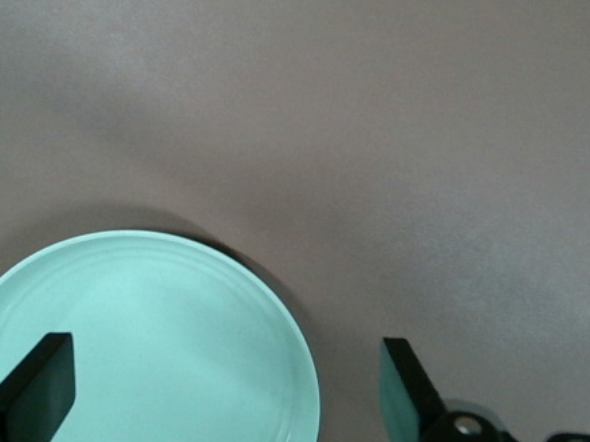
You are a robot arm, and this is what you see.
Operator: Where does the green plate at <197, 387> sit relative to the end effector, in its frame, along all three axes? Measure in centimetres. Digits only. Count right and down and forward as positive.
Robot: (-2.6, 7.8, 12.9)
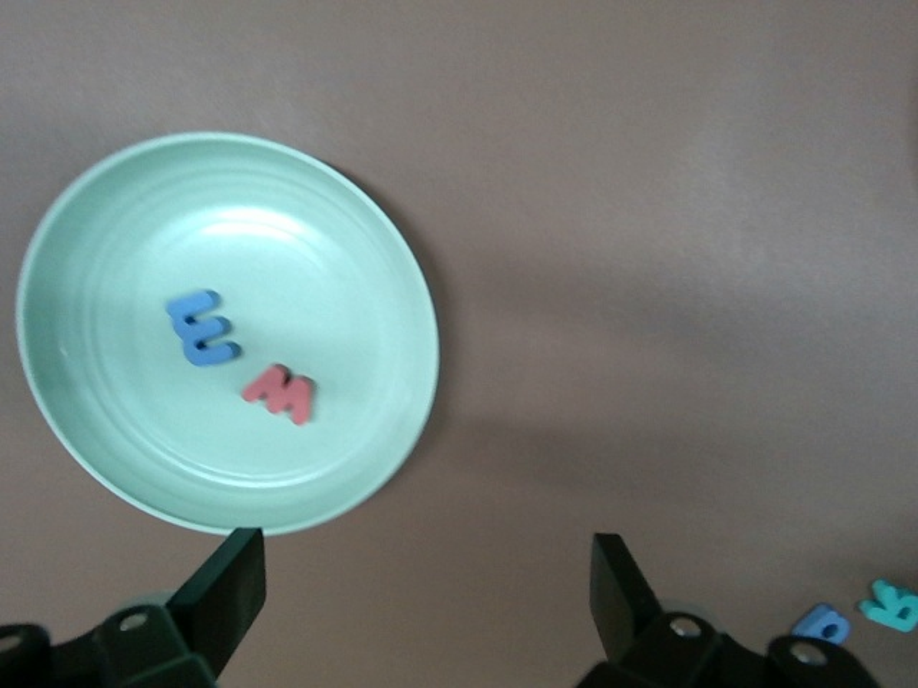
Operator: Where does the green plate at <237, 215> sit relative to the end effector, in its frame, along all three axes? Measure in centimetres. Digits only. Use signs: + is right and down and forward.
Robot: (-10.2, -11.9, 12.1)
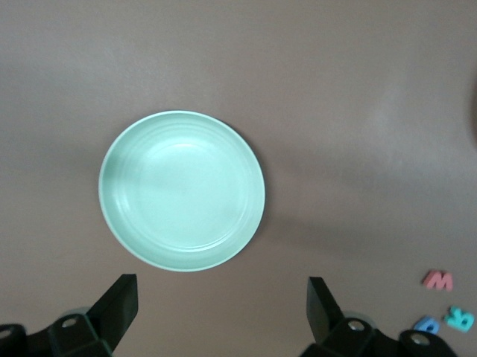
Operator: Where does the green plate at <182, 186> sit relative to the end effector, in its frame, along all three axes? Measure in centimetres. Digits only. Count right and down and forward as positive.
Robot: (-6.4, -3.8, 20.8)
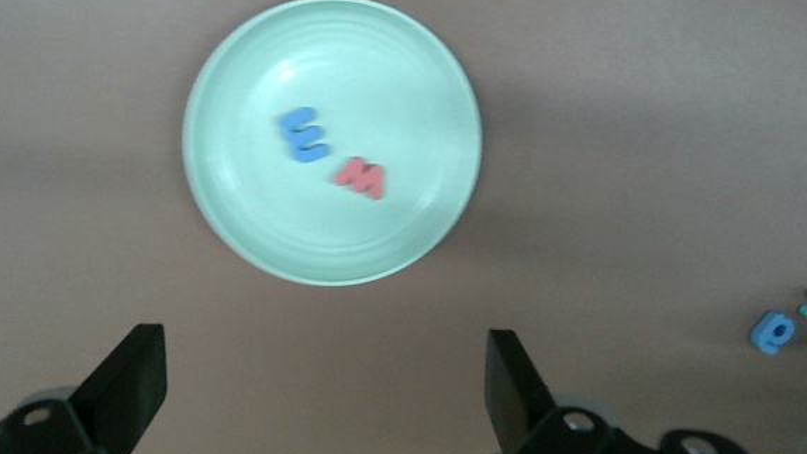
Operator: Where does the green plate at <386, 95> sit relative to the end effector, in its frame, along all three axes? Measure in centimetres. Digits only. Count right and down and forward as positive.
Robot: (2.8, -8.1, 23.4)
